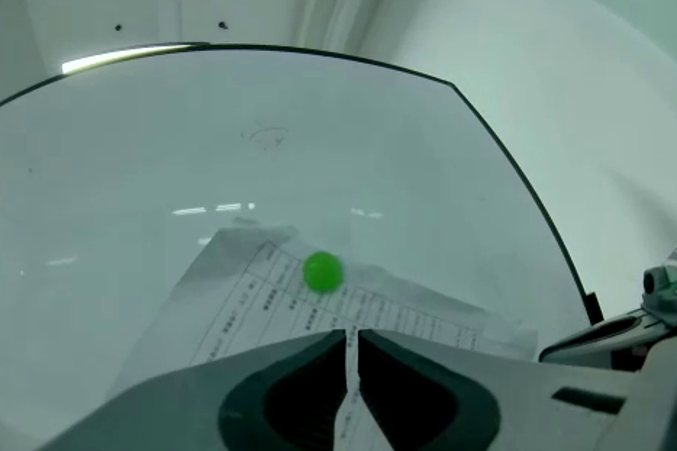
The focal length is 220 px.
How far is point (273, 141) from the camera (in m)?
0.220
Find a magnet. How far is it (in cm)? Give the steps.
Location: (321, 274)
Edges: (323, 251), (323, 293)
Apparent size = 293 − 251 = 42 px
Actual size ≈ 3.2 cm
Distance = focal length × actual size / apparent size = 220 × 3.2 / 42 = 16.8 cm
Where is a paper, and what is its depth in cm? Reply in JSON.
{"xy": [250, 289], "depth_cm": 14.6}
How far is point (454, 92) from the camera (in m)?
0.464
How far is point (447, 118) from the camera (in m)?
0.372
